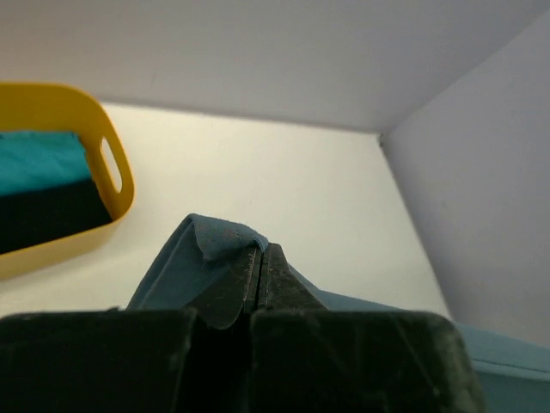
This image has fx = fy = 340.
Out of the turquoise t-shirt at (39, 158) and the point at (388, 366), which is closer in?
point at (388, 366)
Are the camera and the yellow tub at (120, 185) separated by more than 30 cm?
Yes.
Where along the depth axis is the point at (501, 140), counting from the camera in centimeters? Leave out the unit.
73.8
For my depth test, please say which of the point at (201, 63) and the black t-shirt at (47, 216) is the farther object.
point at (201, 63)
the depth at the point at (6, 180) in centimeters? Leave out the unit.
43.2
